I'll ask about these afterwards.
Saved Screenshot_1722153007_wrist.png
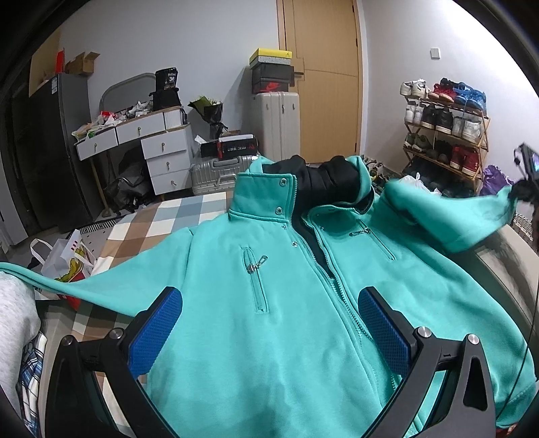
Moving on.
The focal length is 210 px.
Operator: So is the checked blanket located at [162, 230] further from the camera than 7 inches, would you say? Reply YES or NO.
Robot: YES
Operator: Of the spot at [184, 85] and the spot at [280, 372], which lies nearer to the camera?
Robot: spot at [280, 372]
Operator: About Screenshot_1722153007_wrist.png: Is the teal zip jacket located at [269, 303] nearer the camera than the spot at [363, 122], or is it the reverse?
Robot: teal zip jacket located at [269, 303]
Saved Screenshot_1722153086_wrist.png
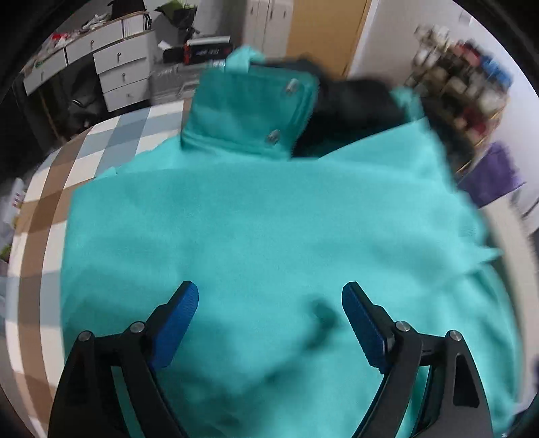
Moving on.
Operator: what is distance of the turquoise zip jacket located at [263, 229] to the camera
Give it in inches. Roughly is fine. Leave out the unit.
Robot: 6
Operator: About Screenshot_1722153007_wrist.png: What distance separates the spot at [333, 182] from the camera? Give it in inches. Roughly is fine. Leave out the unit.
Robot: 13
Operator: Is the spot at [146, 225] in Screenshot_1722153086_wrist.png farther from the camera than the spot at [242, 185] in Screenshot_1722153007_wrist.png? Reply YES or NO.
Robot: NO
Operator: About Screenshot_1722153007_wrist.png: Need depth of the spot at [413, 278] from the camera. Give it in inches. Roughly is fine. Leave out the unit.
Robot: 9
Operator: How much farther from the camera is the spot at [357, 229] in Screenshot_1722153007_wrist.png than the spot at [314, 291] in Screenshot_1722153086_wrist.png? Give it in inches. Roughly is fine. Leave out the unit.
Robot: 8
